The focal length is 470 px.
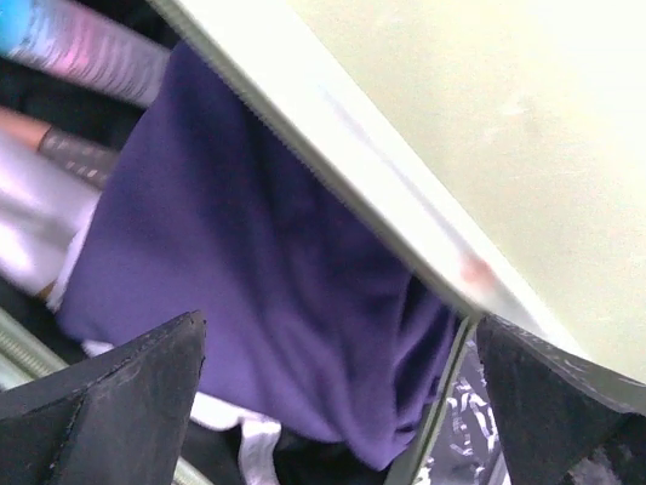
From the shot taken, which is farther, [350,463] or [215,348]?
[350,463]

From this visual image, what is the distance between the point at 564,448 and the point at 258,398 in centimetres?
20.9

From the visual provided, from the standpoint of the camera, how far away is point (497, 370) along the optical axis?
0.126 metres

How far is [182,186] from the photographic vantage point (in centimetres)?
25.8

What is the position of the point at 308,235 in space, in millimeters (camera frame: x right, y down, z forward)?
(-9, -4, 303)

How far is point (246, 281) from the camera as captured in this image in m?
0.269

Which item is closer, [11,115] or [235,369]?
[235,369]

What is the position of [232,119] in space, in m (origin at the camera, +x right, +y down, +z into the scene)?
(-0.054, -0.073, 0.288)

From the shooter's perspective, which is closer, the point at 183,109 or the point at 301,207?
the point at 183,109

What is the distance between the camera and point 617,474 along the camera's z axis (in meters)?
0.069

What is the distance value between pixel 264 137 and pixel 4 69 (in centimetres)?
16.5

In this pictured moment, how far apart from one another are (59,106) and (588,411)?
346 mm

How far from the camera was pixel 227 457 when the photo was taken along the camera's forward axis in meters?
0.302

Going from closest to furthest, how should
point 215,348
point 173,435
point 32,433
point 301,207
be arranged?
1. point 32,433
2. point 173,435
3. point 215,348
4. point 301,207

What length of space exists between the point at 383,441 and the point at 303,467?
66 mm

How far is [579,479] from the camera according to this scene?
8.1cm

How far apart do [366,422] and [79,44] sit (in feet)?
0.975

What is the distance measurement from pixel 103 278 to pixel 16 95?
0.153m

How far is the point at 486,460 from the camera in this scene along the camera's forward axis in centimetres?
56.2

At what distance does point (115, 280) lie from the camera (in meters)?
0.235

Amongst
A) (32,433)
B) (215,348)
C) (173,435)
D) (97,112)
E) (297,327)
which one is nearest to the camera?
(32,433)

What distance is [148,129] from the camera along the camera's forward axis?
0.853 ft

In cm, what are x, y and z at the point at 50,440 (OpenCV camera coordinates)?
(-4.2, 3.0, 7.2)
